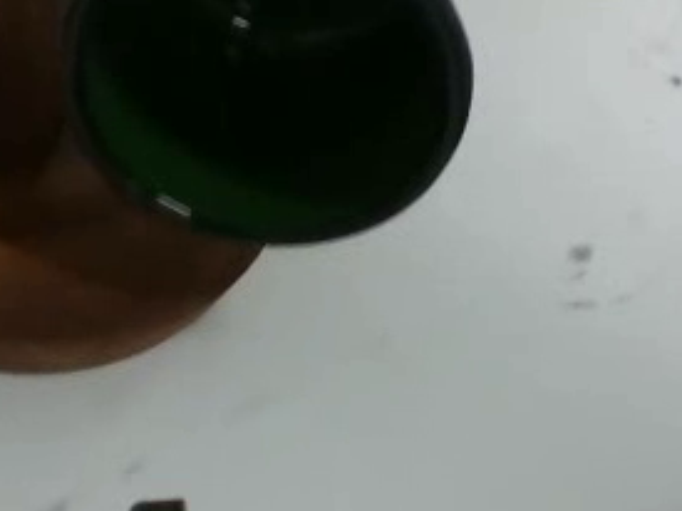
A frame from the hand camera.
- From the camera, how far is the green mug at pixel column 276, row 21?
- Looks like 39.8 centimetres.
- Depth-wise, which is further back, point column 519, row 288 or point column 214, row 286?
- Point column 519, row 288 is deeper.
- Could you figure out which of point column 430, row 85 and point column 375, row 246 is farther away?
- Point column 375, row 246 is further.
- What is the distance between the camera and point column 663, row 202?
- Approximately 49.8 centimetres.
